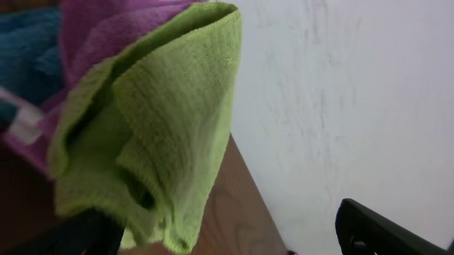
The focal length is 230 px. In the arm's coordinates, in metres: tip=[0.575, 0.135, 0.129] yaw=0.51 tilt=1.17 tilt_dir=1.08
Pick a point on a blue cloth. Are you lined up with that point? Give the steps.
Blue cloth: pixel (30, 62)
Where the gripper would land if lowered vertically: (51, 180)
Error right in the image ~ -0.021 m
Error up in the image ~ 0.073 m
Image right, in the arm's axes = (cos(yaw), sin(yaw)) = (cos(0.51), sin(0.51)) = (0.873, 0.488)
Image up, in the arm's axes = (-sin(yaw), cos(yaw)) = (-0.488, 0.873)
Move = error right * image right + error up * image up = -0.021 * (0.873, 0.488) + 0.073 * (-0.488, 0.873) = (-0.054, 0.053) m
Goal = tip + move = (0.575, 0.135) + (-0.054, 0.053) = (0.521, 0.188) m
Distance to move = sqrt((-0.054)**2 + 0.053**2) = 0.076 m
Lined up (within 0.02 m)? 0.076 >= 0.02, so no
